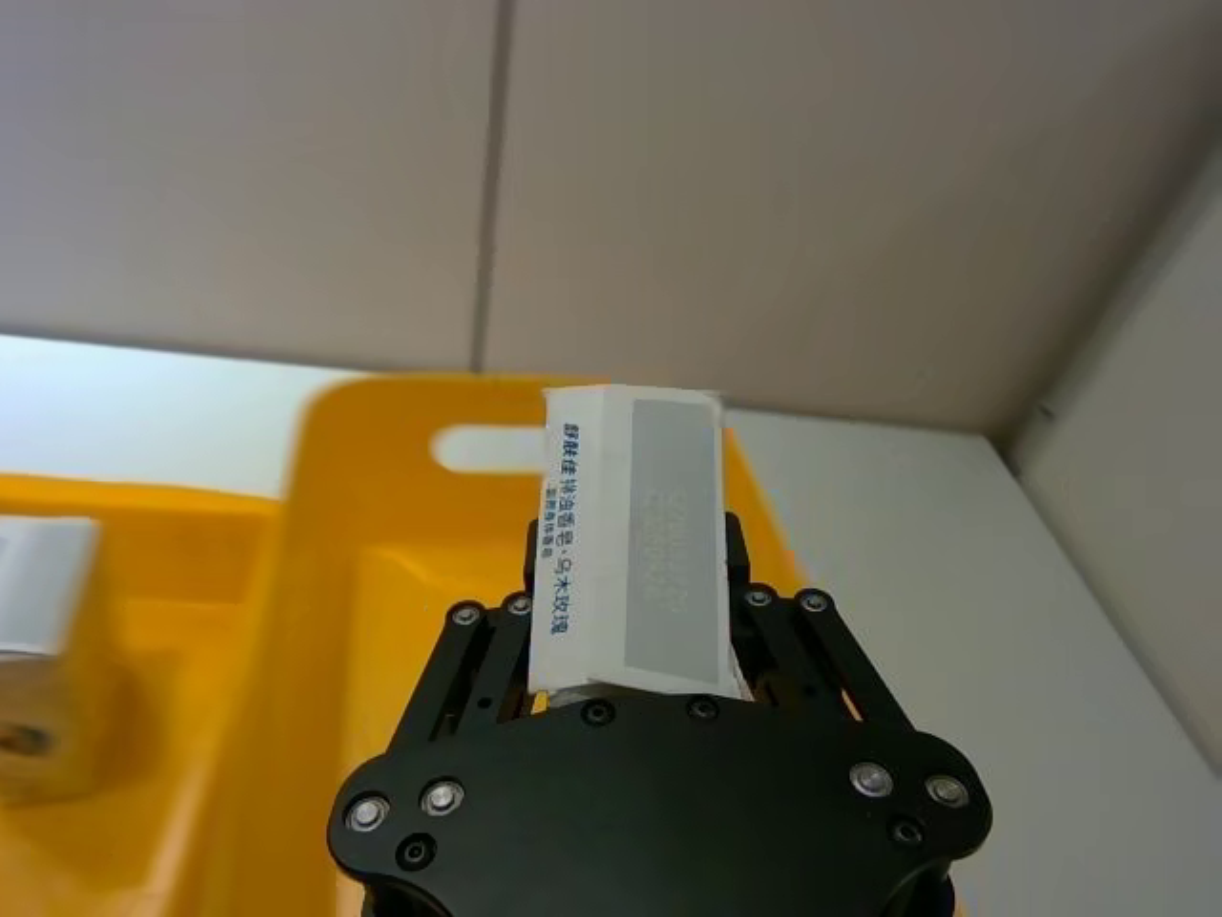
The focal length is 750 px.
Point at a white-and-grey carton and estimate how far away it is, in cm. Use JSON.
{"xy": [631, 537], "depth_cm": 14.7}
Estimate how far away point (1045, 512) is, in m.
0.58
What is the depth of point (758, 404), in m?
0.55
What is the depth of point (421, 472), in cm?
39.1
